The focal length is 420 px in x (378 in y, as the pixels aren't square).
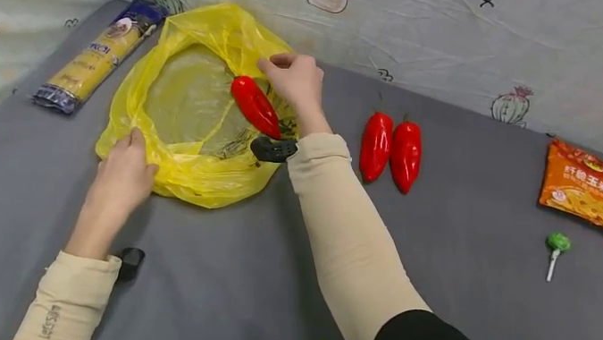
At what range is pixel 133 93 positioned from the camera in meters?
0.603

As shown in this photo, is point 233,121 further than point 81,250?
Yes

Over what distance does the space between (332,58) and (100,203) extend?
497mm

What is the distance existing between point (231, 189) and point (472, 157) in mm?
409

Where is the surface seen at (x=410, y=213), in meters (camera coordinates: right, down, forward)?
(0.155, 0.067, 0.634)

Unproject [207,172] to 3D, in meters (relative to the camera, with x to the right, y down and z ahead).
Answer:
(-0.128, 0.003, 0.564)

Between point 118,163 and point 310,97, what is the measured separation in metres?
0.239

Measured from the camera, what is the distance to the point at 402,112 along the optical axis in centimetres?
72.7

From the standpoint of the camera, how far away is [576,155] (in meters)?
0.744

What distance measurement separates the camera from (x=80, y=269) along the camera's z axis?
1.301ft

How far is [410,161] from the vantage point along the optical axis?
0.652m

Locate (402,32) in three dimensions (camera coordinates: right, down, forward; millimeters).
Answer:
(163, -243, 664)

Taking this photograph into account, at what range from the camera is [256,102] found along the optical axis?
0.645 metres

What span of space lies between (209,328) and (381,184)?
1.056 ft

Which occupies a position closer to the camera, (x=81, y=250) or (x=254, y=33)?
(x=81, y=250)

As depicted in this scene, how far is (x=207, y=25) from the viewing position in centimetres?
67.7

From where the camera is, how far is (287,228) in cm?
57.9

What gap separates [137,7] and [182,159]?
32.7cm

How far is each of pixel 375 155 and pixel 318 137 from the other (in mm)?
197

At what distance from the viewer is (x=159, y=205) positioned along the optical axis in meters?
0.550
